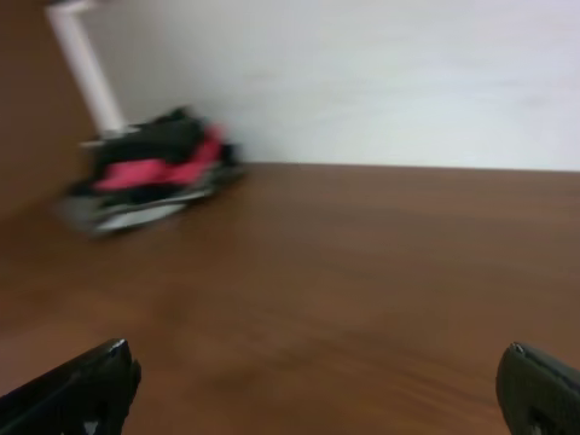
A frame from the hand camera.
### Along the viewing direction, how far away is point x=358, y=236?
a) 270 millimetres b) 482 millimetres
b)

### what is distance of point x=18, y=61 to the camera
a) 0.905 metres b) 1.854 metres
a)

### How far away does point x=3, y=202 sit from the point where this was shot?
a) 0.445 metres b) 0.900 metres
b)

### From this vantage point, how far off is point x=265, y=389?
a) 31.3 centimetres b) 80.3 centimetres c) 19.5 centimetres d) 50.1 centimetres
a)

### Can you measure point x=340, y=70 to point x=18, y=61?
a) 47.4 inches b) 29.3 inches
b)

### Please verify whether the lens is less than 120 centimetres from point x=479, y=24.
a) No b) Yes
b)

